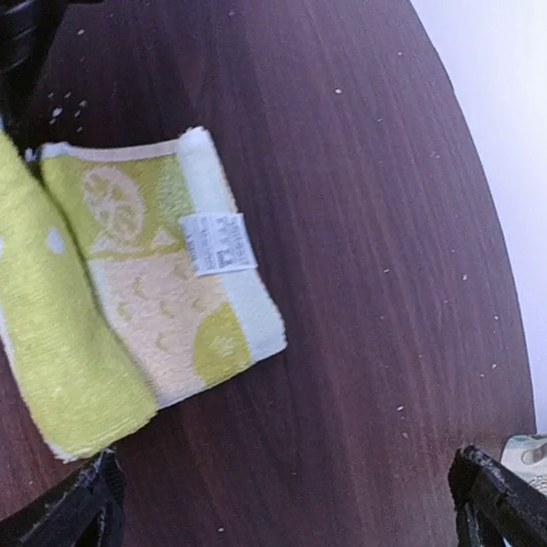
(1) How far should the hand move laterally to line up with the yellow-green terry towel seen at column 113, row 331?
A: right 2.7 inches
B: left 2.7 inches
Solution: B: left 2.7 inches
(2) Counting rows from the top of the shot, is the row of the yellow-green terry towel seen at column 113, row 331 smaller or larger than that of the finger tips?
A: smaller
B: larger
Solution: A: smaller
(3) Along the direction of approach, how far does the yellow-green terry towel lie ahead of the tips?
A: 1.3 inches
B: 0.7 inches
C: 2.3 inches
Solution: C: 2.3 inches
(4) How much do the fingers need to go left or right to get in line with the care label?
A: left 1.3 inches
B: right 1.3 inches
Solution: A: left 1.3 inches
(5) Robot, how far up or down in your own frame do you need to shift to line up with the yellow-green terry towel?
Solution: up 0.3 inches
